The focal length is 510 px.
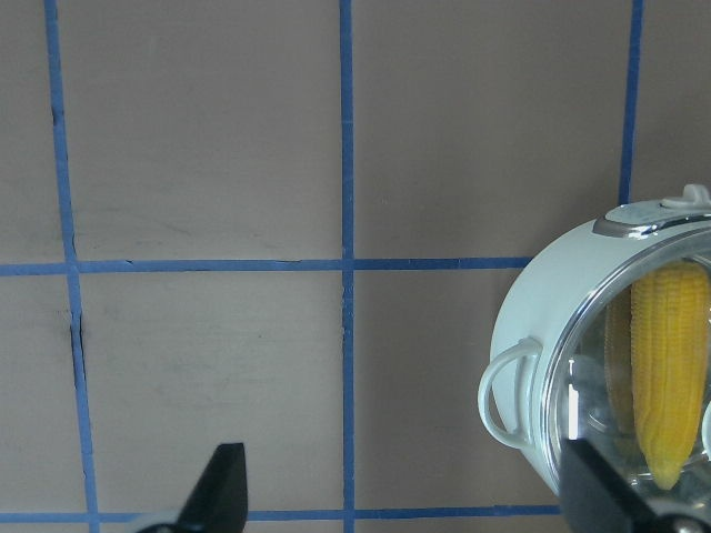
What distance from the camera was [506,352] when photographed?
0.35m

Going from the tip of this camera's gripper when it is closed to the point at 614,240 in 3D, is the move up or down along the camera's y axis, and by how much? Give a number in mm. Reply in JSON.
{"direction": "up", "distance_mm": 76}

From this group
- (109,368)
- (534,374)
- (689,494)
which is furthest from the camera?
(109,368)

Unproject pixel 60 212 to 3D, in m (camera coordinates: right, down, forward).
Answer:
(-0.255, -0.045, 0.437)

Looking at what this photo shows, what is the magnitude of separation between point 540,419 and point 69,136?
425 mm

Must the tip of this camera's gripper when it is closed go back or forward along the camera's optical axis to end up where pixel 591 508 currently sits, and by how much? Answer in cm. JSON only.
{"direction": "back", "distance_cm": 3.5}

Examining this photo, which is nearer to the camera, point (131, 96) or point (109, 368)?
point (131, 96)

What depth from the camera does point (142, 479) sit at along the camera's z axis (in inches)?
18.63

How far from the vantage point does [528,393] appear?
1.111ft

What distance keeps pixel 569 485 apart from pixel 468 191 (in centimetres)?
32.8

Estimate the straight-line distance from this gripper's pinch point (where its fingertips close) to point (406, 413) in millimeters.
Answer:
319

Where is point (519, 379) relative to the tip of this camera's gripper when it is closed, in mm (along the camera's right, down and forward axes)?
(96, 19, 189)

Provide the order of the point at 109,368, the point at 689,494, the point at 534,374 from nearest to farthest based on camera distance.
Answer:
1. the point at 534,374
2. the point at 689,494
3. the point at 109,368

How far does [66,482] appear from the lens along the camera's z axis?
0.47 m

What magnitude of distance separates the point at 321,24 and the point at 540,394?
0.33 meters

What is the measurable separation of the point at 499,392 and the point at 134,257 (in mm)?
322

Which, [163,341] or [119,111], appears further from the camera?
[163,341]

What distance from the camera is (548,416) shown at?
327 mm

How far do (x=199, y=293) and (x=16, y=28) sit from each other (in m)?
0.26

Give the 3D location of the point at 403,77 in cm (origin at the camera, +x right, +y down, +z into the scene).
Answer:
(3.6, -15.6, 42.6)

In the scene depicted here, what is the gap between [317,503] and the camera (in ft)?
1.57

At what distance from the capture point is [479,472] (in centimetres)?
47.8

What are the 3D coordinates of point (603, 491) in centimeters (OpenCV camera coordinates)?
(5.6, 5.2, 11.8)

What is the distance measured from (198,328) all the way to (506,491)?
322mm

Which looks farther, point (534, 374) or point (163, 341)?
point (163, 341)

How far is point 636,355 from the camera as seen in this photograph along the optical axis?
394 mm

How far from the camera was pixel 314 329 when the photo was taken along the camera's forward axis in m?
0.46
